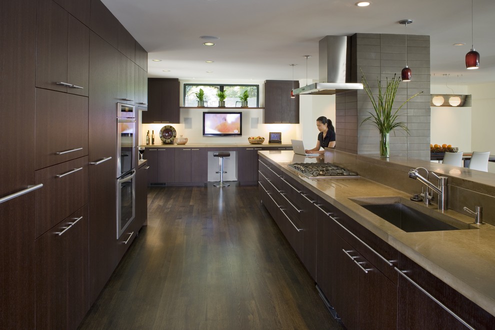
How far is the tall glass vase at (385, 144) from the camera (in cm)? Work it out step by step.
Opposite edges: (384, 133), (384, 158)
Physical size ≈ 24.3 cm
Size in the image = 158 - 133 = 25 px
Focal length ≈ 390 px
Distance from the camera = focal length * physical size / size in the image = 390 * 24.3 / 25 = 379.1 cm
